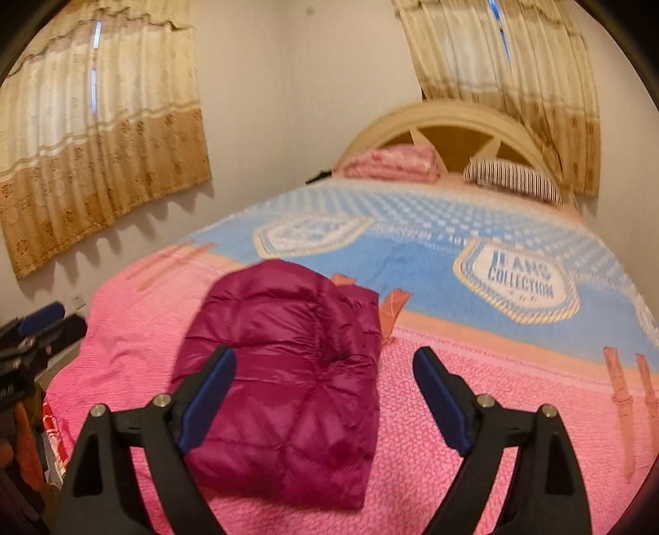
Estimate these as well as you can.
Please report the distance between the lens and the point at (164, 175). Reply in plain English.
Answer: The point at (164, 175) lies at roughly 126.1 centimeters from the camera.
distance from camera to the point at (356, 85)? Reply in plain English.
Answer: The camera is separated from the point at (356, 85) by 155.3 centimeters.
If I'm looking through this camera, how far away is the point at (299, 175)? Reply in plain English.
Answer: The point at (299, 175) lies at roughly 229.4 centimeters from the camera.
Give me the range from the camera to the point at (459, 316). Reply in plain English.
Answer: Looking through the camera, the point at (459, 316) is about 36.5 centimeters away.
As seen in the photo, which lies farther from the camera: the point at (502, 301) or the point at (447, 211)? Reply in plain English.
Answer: When the point at (502, 301) and the point at (447, 211) are compared by camera distance, the farther is the point at (447, 211).
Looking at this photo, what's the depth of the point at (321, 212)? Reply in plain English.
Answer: Along the camera's viewing axis, the point at (321, 212) is 87.6 centimeters out.
